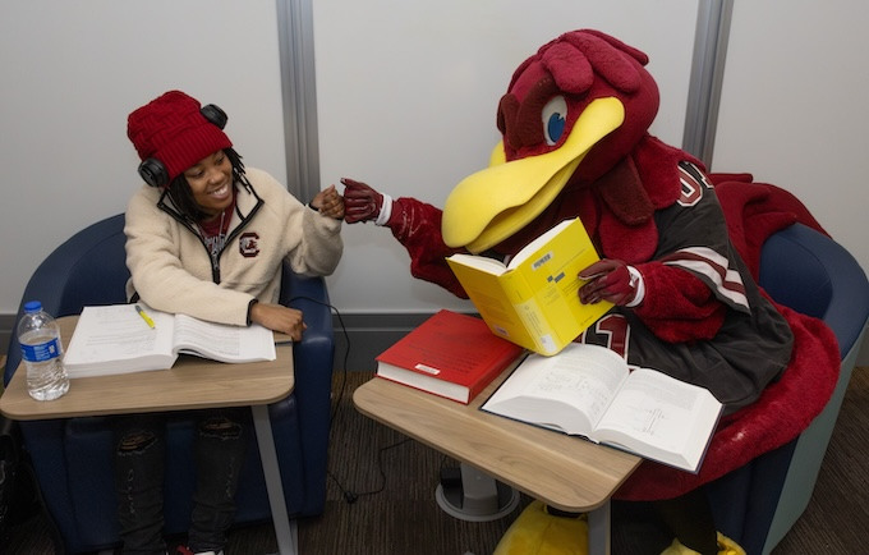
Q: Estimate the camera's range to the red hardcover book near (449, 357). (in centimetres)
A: 203.5 cm
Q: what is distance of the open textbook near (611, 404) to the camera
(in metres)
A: 1.876 m
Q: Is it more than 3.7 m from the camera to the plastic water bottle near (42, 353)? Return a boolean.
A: false
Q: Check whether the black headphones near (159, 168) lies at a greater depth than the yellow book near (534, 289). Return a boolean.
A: true
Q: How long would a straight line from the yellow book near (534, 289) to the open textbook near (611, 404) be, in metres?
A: 0.248 m
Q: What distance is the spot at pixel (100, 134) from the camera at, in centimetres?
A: 285.8 cm
